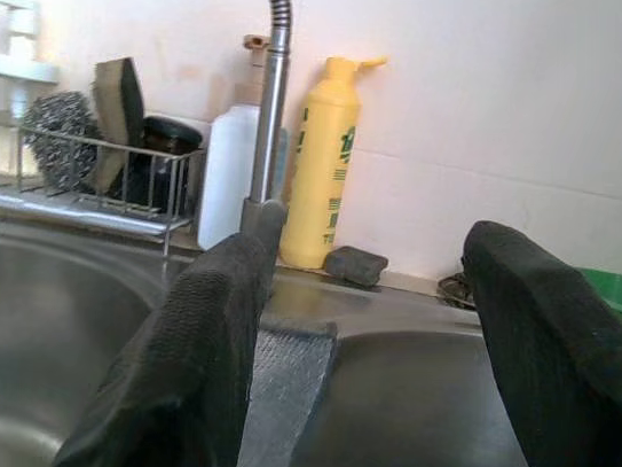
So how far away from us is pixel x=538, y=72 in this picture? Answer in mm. From the look of it, pixel x=538, y=72 is 421 millimetres from the camera.
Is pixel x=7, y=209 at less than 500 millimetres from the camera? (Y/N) Y
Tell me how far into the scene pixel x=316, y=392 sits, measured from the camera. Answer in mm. The image puts pixel x=316, y=392 at a depth of 295 millimetres.
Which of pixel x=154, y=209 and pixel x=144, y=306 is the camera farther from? Between pixel x=154, y=209 and pixel x=144, y=306, the one lying at greater depth is pixel x=154, y=209.
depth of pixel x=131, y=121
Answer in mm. The estimated depth of pixel x=131, y=121 from the camera is 368 millimetres.
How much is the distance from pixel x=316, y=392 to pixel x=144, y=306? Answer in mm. The Euclidean distance from pixel x=316, y=392 to pixel x=144, y=306 measures 130 millimetres.
